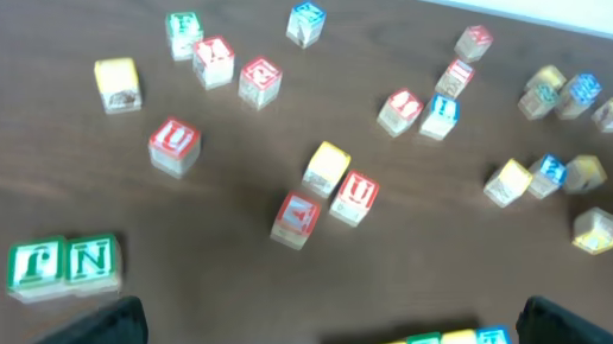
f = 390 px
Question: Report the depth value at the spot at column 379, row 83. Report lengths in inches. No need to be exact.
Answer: Depth: 18 inches.

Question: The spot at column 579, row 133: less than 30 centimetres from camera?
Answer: No

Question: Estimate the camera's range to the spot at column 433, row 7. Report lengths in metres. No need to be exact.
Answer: Estimated at 0.57 metres.

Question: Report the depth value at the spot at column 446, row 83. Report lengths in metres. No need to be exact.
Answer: 0.47 metres from the camera.

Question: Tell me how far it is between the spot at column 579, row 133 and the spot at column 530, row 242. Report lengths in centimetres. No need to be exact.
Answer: Just about 22 centimetres.

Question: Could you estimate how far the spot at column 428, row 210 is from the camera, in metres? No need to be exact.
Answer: The depth is 0.38 metres.

